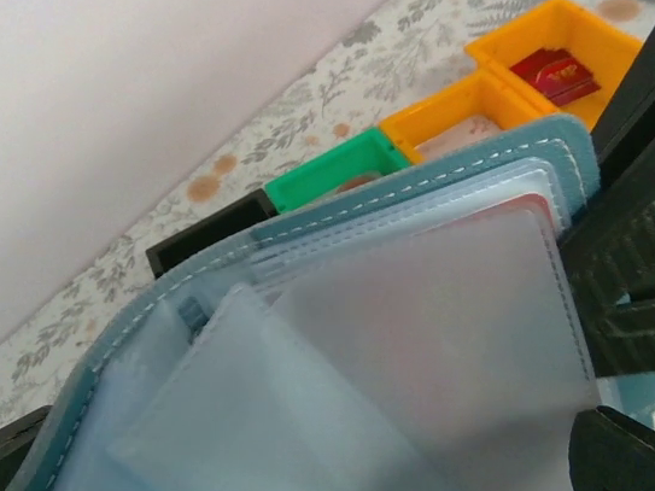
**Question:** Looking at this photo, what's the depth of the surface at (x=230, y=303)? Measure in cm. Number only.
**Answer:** 8.8

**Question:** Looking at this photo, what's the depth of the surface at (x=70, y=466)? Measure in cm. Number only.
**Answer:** 7.9

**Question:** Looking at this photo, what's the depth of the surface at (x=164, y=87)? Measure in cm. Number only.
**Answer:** 54.1

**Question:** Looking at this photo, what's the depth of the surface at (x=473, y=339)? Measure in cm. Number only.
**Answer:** 9.2

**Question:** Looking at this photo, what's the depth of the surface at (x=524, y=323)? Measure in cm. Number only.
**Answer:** 9.0

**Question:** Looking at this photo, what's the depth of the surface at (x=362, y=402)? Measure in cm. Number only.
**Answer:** 9.7

